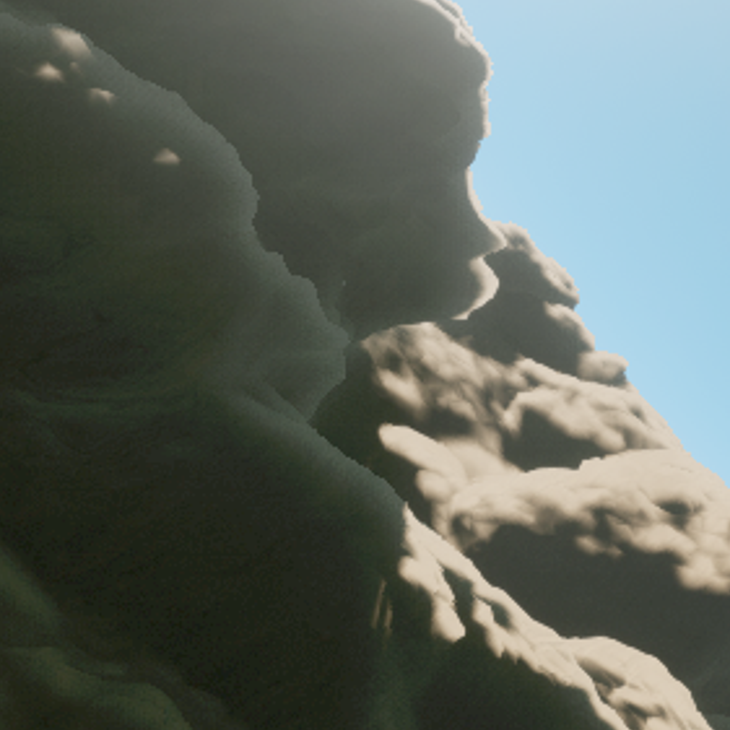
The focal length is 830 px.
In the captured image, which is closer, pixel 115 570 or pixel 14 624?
pixel 14 624

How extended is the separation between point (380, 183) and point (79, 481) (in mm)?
29952

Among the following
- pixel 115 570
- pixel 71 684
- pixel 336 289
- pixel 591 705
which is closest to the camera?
pixel 71 684

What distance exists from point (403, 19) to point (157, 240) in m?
26.6

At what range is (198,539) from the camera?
105 feet

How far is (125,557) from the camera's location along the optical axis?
100 feet

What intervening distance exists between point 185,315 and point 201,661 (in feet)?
39.3

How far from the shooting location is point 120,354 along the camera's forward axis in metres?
29.8

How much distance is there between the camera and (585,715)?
4049 centimetres

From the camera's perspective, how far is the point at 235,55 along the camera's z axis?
1751 inches

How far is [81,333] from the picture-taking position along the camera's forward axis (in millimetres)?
29570

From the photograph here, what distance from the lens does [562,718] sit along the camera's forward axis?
39297 millimetres

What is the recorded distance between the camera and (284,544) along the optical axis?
33.1 metres

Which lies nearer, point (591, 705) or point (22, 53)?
point (22, 53)

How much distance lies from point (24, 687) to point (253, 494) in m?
10.4

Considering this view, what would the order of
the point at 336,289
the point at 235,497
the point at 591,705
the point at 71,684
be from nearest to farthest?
the point at 71,684 → the point at 235,497 → the point at 591,705 → the point at 336,289

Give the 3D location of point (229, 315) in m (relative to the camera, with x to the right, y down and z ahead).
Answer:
(-4.73, -1.99, 32.44)

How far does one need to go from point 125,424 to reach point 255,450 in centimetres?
493

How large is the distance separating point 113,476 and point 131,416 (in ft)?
11.3

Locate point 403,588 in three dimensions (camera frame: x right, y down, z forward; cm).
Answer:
(184, 884, 3488)

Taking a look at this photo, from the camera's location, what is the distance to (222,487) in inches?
1273

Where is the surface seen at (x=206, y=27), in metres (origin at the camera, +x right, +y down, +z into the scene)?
(-8.06, -17.91, 44.69)
